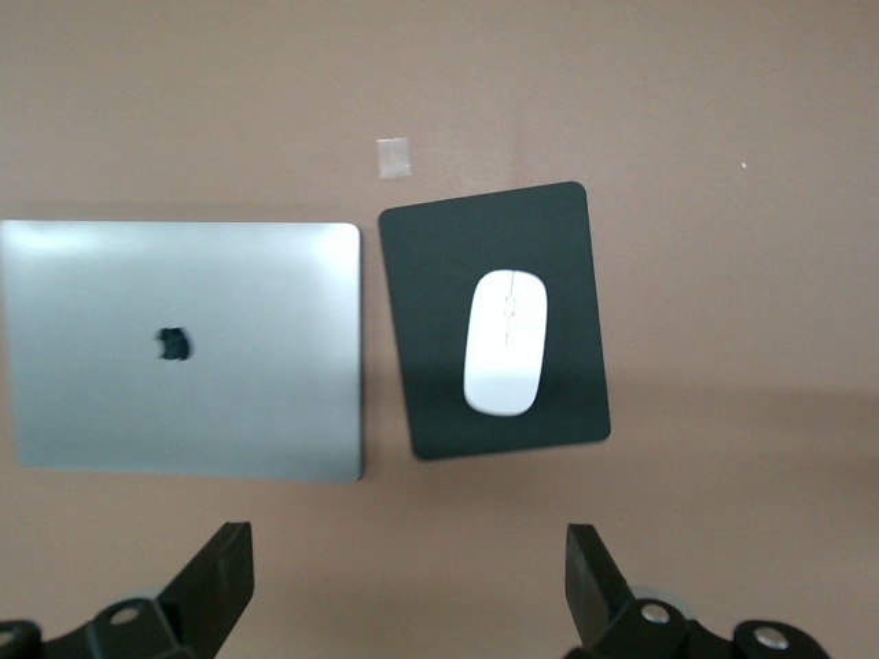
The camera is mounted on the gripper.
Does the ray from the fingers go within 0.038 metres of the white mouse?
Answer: Nope.
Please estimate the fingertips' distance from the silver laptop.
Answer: Approximately 0.347 metres.
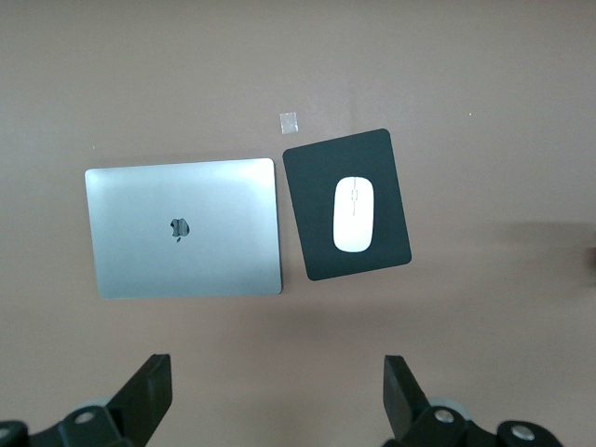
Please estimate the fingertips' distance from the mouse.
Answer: Approximately 0.407 metres.
